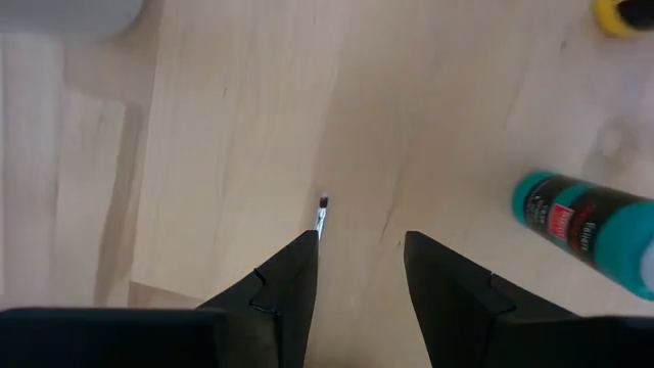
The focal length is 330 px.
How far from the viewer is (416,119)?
6.94 inches

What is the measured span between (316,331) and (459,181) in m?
0.125

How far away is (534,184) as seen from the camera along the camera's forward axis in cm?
17.3

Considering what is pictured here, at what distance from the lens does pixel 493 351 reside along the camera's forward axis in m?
0.058

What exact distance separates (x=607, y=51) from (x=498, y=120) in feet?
0.203

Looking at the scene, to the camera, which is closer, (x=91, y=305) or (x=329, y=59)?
(x=329, y=59)

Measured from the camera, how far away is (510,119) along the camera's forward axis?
0.575ft

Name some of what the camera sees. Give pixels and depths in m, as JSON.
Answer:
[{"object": "teal paint pot", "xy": [584, 230], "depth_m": 0.131}]

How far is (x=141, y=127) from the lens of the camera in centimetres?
18.0

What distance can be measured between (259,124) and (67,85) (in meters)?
0.105

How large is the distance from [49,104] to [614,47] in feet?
0.979

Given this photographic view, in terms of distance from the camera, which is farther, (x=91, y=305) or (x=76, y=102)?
(x=91, y=305)

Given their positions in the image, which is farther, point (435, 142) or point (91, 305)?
point (91, 305)

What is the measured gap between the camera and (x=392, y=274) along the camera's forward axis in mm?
196

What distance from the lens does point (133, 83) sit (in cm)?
17.5

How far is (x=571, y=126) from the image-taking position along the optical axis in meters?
0.175

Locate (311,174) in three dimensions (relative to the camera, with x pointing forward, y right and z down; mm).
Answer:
(184, -10, -7)

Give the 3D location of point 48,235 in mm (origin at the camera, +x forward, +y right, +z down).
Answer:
(195, -168, 29)
